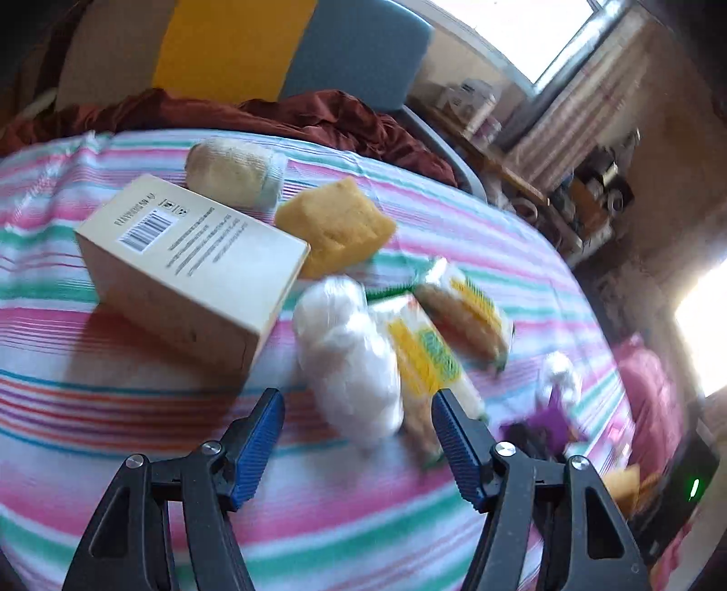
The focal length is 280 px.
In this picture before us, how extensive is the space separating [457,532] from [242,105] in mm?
594

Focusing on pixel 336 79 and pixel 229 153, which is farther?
pixel 336 79

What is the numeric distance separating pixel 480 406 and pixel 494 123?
1.342 m

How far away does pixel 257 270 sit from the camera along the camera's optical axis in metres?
0.096

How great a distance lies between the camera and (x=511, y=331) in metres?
0.213

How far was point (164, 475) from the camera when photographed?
0.061 meters

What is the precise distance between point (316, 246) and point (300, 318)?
0.058m

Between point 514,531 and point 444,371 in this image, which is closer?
point 514,531

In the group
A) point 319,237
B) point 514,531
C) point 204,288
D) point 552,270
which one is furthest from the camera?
point 552,270

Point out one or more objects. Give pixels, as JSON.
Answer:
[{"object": "striped bedspread", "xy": [114, 408]}]

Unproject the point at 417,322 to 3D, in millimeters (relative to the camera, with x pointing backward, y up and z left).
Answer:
(-165, -3, -37)

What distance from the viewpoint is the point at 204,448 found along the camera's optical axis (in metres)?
0.072

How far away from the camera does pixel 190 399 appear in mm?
103

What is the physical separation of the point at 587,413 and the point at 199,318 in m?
0.398

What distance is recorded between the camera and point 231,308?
0.277 ft

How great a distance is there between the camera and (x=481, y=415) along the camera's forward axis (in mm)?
149

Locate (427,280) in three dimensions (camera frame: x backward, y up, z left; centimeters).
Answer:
(-19.7, 2.7, -5.1)

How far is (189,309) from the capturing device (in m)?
0.086
